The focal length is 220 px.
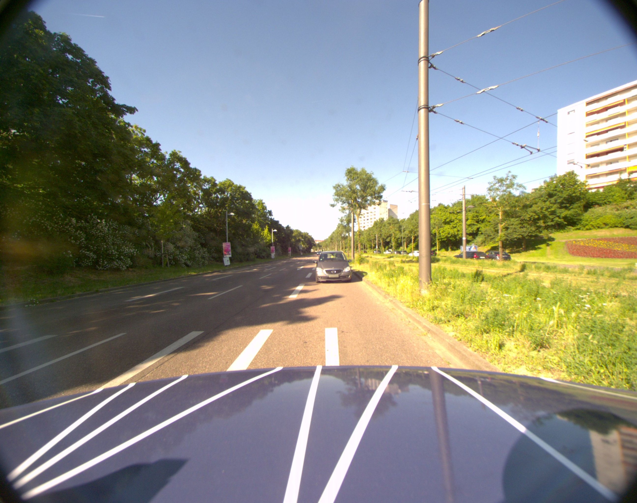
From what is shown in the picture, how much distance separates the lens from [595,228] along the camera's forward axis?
33793 mm

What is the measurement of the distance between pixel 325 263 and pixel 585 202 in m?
46.9

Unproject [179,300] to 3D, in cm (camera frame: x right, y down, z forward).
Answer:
(-533, 175, 846)

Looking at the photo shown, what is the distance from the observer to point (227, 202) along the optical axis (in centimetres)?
2696

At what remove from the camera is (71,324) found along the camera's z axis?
5.87 meters

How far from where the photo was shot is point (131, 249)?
16.5m

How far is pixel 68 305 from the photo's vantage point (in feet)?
27.5

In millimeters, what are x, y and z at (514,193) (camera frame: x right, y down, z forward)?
(17285, -5322, 19810)

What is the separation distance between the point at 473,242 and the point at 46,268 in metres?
58.4

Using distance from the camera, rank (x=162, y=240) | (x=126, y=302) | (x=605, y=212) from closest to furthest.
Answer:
(x=126, y=302), (x=162, y=240), (x=605, y=212)

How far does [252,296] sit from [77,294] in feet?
25.2

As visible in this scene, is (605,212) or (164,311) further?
(605,212)

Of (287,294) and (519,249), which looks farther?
(519,249)

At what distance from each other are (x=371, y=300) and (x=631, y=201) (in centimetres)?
5214

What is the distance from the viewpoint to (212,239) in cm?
3251

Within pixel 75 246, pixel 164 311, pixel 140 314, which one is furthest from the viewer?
pixel 75 246

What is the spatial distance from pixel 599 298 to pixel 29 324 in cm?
1590

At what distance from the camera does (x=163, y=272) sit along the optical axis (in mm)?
17300

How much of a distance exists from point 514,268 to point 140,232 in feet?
96.0

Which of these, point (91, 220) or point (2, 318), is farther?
point (91, 220)

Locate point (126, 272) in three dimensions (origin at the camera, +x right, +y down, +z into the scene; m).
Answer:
(-13.29, 1.31, 15.39)

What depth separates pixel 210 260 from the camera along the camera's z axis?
27874 millimetres

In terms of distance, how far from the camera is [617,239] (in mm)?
29598
